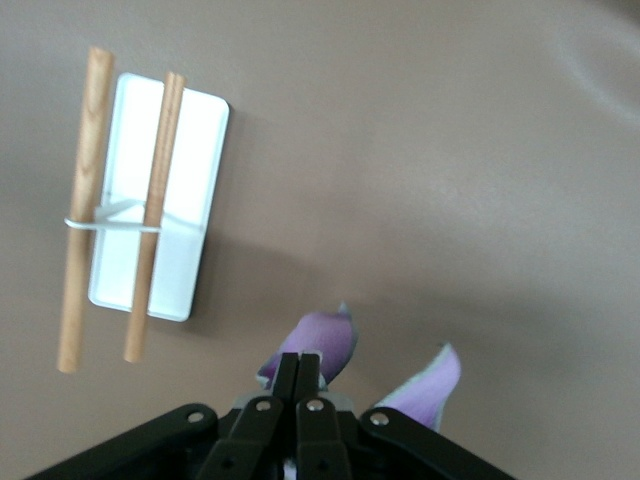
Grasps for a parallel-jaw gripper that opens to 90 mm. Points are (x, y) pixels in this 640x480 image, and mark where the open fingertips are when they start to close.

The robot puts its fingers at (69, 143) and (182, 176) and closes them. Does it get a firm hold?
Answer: No

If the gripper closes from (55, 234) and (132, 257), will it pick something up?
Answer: Yes

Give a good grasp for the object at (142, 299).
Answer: [[63, 222], [172, 228]]

